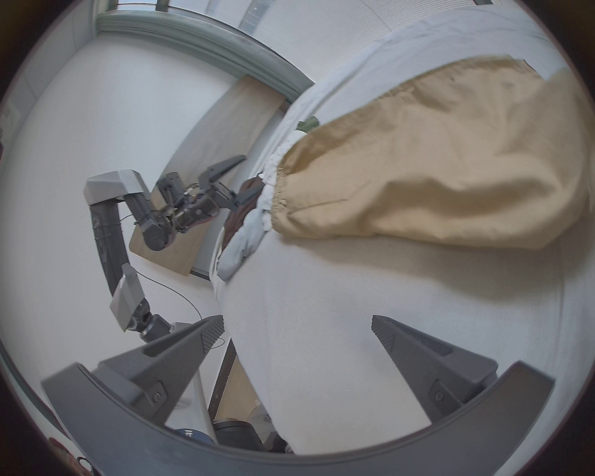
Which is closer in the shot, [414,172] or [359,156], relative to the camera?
[414,172]

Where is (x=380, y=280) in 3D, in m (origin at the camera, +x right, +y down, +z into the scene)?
(0.075, 0.037, 0.131)

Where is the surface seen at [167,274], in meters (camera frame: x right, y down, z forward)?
(-0.812, 0.224, 0.828)

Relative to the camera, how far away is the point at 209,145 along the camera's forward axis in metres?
0.83

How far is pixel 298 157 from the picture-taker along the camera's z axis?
0.28 metres

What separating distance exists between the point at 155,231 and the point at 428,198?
40.0 cm

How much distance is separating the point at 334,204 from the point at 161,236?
0.33 meters

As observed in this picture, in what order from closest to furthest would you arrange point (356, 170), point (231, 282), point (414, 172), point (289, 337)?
point (414, 172) → point (356, 170) → point (289, 337) → point (231, 282)

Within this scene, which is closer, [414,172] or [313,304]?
[414,172]

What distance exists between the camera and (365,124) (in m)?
0.19

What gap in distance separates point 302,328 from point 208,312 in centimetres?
106.1

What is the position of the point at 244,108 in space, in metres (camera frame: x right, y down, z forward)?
(-0.370, -0.917, 0.918)

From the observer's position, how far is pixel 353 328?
0.13 m

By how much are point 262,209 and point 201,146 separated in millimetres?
803

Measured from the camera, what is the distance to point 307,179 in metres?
0.23

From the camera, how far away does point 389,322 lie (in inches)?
2.85

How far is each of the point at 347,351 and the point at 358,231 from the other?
0.11 metres

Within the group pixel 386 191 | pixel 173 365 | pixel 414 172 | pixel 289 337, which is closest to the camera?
pixel 173 365

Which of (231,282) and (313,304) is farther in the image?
(231,282)

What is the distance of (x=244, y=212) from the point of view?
0.48m

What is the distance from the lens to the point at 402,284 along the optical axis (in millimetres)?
115

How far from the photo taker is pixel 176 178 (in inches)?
10.87

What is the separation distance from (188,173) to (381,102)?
995 millimetres
